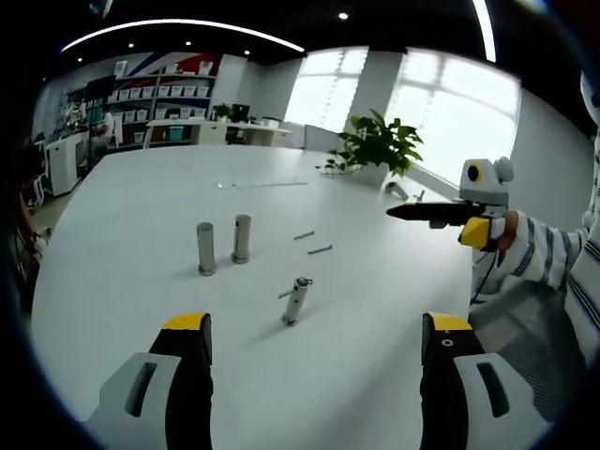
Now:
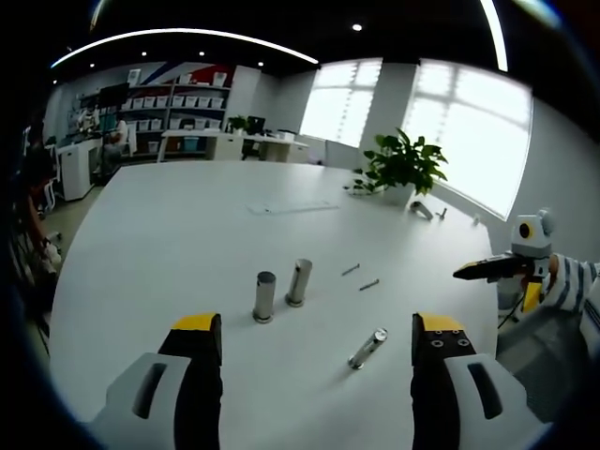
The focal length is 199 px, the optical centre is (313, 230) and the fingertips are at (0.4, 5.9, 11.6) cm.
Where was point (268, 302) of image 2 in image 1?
[208, 253]
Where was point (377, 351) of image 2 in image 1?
[303, 302]
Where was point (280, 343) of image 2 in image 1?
[218, 293]
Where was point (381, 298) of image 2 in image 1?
[329, 261]
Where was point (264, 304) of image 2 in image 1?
[205, 254]
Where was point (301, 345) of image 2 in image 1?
[237, 297]
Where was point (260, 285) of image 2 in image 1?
[199, 234]
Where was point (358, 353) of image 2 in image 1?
[288, 308]
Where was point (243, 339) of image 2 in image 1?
[185, 289]
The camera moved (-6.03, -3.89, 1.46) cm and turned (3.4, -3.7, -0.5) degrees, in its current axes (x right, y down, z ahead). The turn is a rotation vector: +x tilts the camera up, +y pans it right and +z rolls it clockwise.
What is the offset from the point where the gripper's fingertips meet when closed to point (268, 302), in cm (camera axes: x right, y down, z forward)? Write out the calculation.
Same point in image 1: (208, 253)
Lens distortion: too large to triangulate
Depth by eye ≈ 19.9 cm
Right of the camera ≈ -4.8 cm
Down from the camera ≈ 7.8 cm
From the fingertips = (right, down, depth) − fingertips = (-4.8, 7.8, 19.9) − (0.4, 5.9, 11.6) = (-5.2, 1.9, 8.3) cm
Between the fingers? no
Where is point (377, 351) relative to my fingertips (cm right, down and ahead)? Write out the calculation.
Same point in image 1: (303, 302)
Lens distortion: too large to triangulate
Depth by eye ≈ 20.3 cm
Right of the camera ≈ 7.9 cm
Down from the camera ≈ 14.9 cm
From the fingertips = (right, down, depth) − fingertips = (7.9, 14.9, 20.3) − (0.4, 5.9, 11.6) = (7.5, 9.0, 8.7) cm
Between the fingers? no
